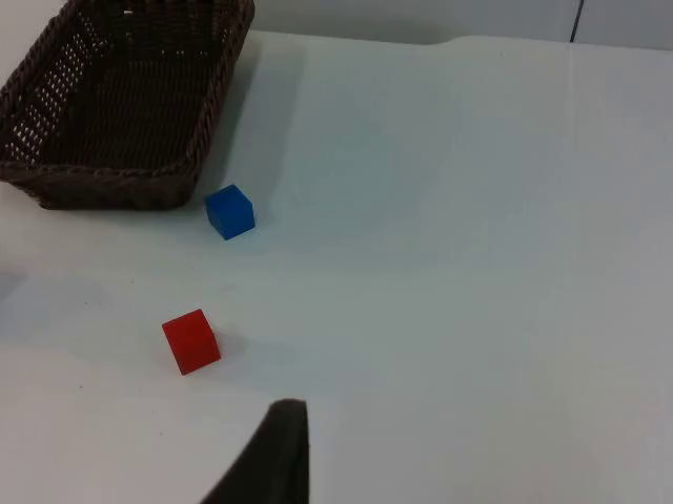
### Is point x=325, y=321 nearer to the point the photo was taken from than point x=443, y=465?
No.

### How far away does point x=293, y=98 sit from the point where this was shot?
Maybe 66.2 cm.

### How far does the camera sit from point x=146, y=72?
Around 68.9 cm.

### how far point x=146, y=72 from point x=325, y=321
Roughly 38.0 cm in a straight line.

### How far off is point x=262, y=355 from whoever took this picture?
46.0 cm or so.

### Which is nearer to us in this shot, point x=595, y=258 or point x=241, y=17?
The nearer one is point x=595, y=258.

